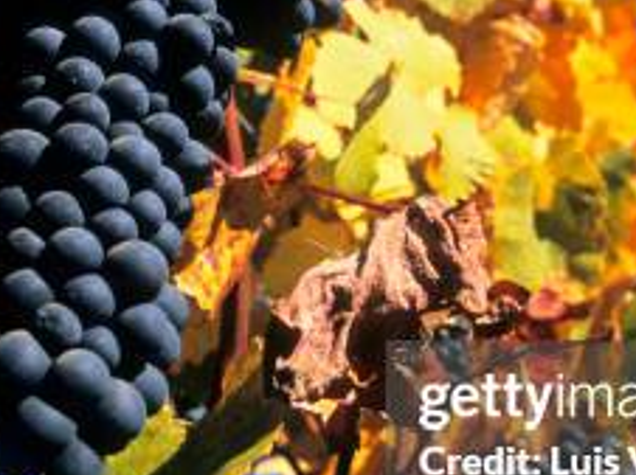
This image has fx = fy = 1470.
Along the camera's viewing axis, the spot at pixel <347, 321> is 40 cm out.
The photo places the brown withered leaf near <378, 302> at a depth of 40 cm.
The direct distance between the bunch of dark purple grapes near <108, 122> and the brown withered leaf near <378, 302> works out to 10 cm.
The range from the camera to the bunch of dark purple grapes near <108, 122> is 34 cm.
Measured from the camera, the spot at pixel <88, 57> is 35 cm away.
